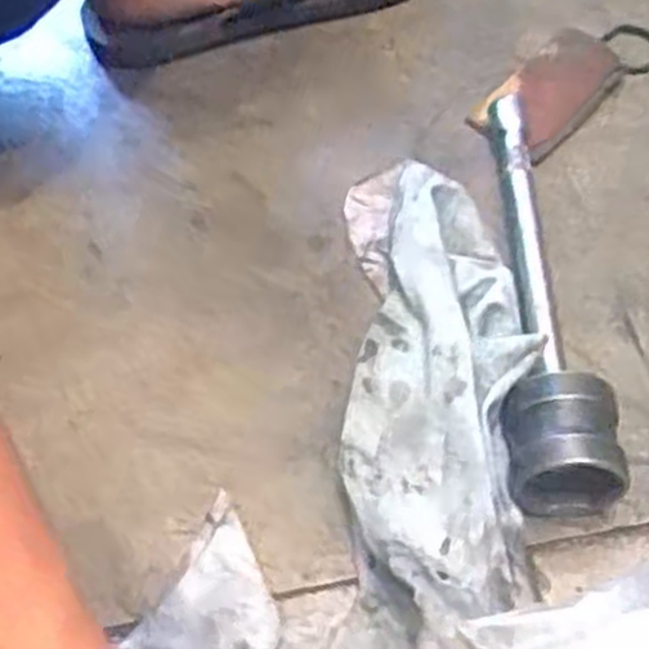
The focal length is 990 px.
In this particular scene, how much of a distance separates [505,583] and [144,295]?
0.880ft

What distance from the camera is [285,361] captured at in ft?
1.718

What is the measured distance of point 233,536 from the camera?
1.460 feet

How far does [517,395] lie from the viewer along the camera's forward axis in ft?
1.411

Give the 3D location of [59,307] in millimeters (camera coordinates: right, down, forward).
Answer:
(-148, -10, 561)

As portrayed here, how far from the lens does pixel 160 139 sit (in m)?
0.623

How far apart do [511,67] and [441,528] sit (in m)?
0.305

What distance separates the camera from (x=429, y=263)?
1.580ft

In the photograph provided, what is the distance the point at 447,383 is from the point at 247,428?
11.1 cm

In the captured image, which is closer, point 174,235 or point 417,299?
point 417,299

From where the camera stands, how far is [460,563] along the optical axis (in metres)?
0.413

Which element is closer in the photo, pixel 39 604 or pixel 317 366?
pixel 39 604

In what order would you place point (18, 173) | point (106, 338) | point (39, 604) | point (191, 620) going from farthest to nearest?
point (18, 173)
point (106, 338)
point (191, 620)
point (39, 604)

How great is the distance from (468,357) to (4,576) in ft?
0.756

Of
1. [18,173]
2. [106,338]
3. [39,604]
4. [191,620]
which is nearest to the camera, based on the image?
[39,604]

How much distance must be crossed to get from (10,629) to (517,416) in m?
0.232

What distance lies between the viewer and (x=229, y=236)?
1.895 ft

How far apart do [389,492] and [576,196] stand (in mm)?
214

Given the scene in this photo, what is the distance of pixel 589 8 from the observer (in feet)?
2.023

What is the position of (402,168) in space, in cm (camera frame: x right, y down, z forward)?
(4.4, -8.8, 55.7)

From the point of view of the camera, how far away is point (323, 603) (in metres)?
0.434

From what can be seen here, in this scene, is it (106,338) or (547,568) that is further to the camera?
(106,338)

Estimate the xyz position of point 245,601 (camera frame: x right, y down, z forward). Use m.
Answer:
(-0.034, 0.119, 0.421)
